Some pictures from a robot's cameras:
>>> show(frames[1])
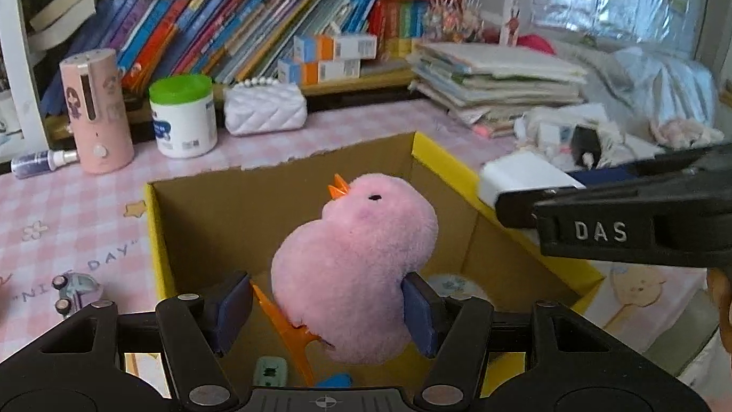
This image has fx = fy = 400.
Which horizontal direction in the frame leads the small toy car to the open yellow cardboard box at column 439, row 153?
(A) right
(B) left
A
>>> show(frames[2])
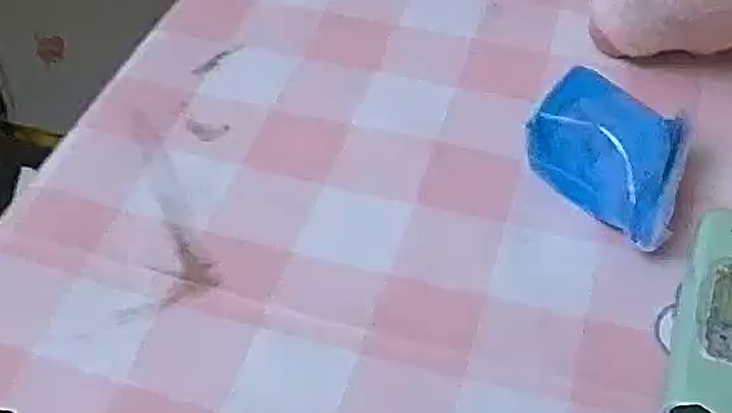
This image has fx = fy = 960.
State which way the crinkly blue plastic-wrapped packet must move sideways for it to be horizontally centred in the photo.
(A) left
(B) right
A
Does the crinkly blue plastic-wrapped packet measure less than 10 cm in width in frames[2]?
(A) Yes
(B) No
A
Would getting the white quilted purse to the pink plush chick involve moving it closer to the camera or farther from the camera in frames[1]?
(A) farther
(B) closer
B
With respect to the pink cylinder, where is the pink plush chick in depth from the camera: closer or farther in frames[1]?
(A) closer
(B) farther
A
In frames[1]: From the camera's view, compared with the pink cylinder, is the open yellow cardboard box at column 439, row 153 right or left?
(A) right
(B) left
A
